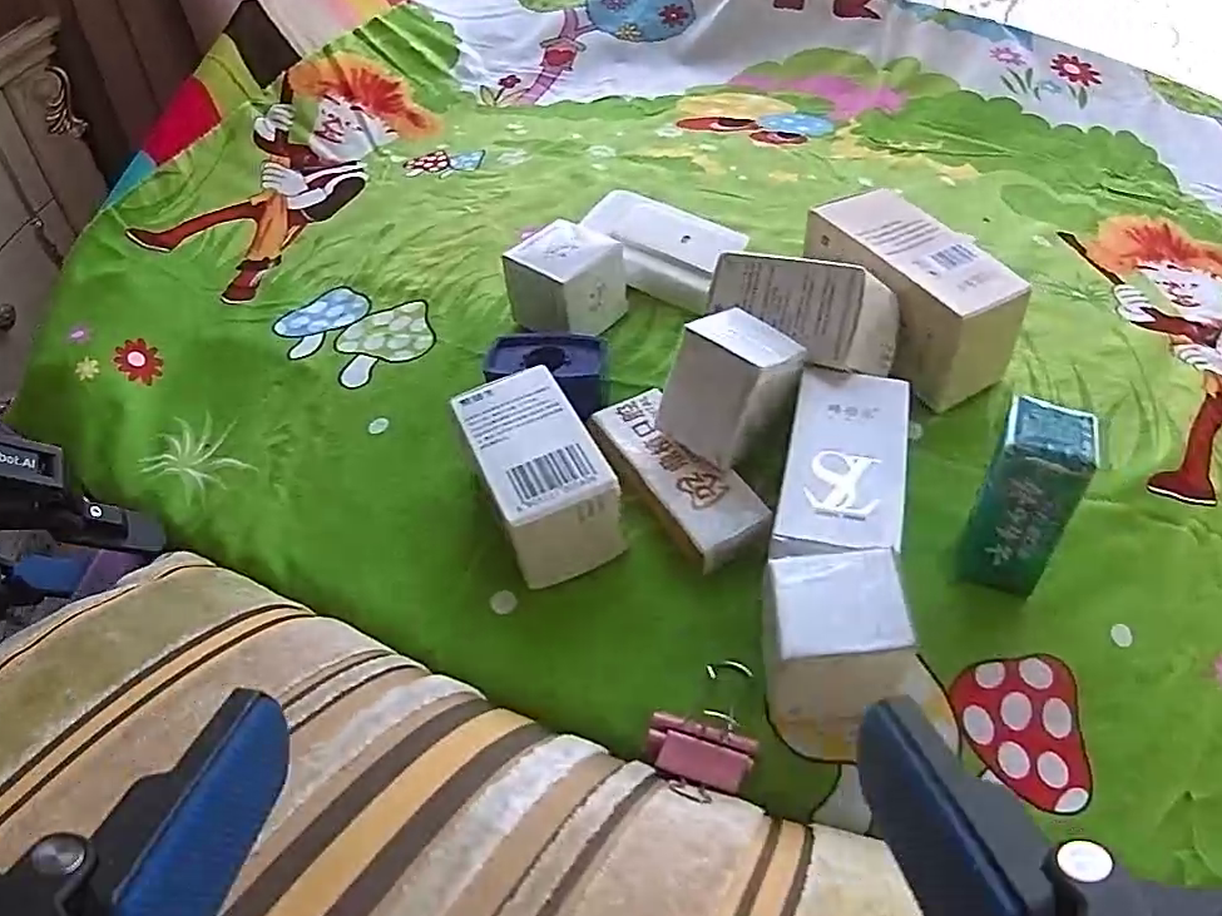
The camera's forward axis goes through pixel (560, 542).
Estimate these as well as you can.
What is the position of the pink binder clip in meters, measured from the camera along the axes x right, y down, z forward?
0.033, 0.078, 0.209

